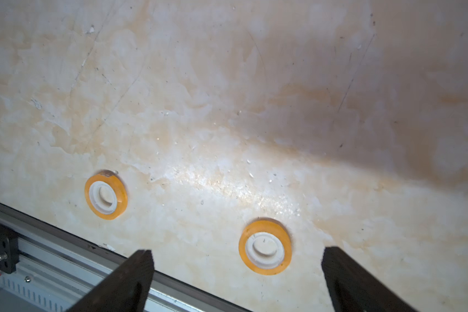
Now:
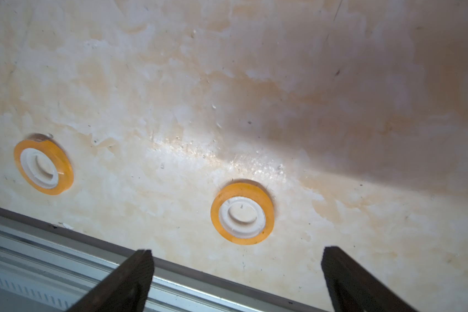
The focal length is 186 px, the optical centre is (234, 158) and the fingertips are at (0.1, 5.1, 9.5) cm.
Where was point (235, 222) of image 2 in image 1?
[257, 254]
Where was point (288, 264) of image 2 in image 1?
[302, 297]
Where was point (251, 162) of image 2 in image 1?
[274, 205]
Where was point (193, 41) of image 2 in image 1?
[238, 117]
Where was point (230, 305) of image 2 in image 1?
out of view
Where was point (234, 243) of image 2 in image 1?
[256, 272]
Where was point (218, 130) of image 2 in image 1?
[250, 178]
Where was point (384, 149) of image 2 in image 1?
[378, 202]
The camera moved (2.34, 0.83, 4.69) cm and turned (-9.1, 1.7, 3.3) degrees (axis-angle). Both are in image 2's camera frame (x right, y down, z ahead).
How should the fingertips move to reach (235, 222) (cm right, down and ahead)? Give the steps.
Match in image 1: (257, 254)
Lens distortion: small
Corrected for the turn = (257, 254) rotated by (9.1, -1.7, -3.3) degrees = (254, 218)
Parallax in x = 254 - 235 = 19 px
Pixels from centre = 254 - 234 = 20 px
Depth = (focal length · move right - pixels from centre · move ahead) / parallax = (186 · 2.34 - 20 · 4.69) / 19 = (435.24 - 93.8) / 19 = 341.44 / 19 = 18.0 cm
Right of the camera ≈ 0.1 cm
Down from the camera ≈ 5.8 cm
From the fingertips = (right, down, depth) - fingertips = (0.1, 5.8, 18.0) - (0.1, 5.1, 9.5) = (0.0, 0.7, 8.5) cm
Would the fingertips close on that exact spot? no
